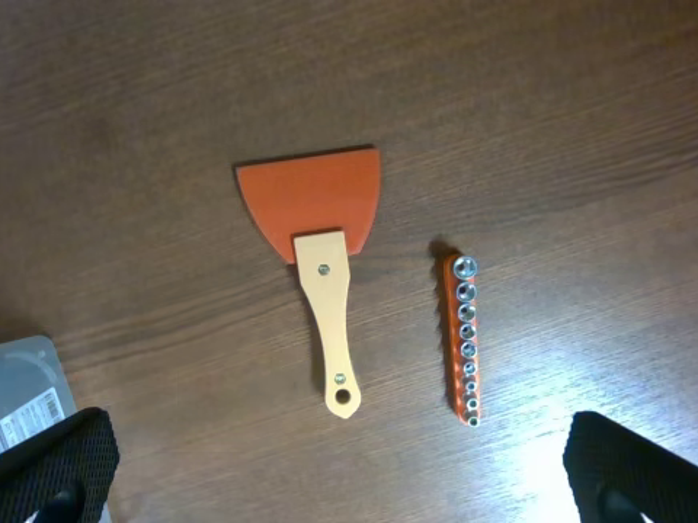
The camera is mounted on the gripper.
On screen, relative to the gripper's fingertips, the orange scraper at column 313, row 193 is higher.
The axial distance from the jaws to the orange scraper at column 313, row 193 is 24.0cm.
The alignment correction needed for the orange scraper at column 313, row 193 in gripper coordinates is 1.7cm left and 2.2cm down.
